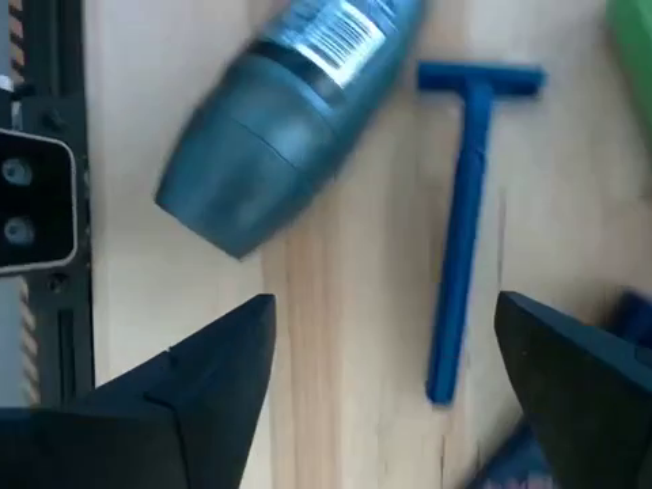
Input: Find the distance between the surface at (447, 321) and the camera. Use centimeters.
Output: About 14.2 cm.
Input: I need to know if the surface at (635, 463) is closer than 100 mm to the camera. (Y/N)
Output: Y
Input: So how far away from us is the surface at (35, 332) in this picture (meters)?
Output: 0.178 m from the camera.
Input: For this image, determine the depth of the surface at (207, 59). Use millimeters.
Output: Estimated at 161 mm.
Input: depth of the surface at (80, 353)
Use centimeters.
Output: 17.6 cm from the camera.
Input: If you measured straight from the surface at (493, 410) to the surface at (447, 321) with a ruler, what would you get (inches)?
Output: Estimated: 1.6 in.
